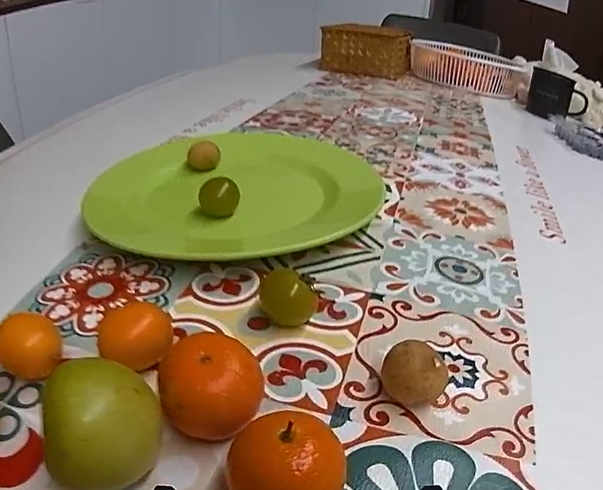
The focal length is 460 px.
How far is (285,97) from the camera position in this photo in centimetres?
66.9

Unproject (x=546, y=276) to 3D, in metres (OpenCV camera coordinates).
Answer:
(0.170, 0.013, 0.291)

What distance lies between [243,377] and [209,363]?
0.044 feet

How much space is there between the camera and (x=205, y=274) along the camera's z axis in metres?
0.268

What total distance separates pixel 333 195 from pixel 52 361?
0.733ft

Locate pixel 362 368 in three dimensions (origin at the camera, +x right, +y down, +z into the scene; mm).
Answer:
(28, 57, 208)

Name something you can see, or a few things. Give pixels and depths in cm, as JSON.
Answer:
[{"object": "patterned runner", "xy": [440, 273], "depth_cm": 28.1}, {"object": "stemmed orange", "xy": [286, 469], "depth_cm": 12.8}]

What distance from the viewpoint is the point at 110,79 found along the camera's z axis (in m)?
1.365

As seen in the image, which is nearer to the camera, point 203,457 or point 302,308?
point 203,457

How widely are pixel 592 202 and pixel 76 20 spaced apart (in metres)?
1.353

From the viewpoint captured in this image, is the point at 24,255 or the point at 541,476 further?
the point at 24,255

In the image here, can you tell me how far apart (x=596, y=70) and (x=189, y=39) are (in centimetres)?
193.1

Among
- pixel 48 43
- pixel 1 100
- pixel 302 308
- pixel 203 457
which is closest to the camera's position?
pixel 203 457

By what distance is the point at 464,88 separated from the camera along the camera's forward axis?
0.870m

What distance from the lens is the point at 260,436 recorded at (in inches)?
5.34

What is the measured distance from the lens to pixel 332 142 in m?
0.486

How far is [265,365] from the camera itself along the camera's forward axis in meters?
0.207

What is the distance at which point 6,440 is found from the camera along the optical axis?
0.528 feet
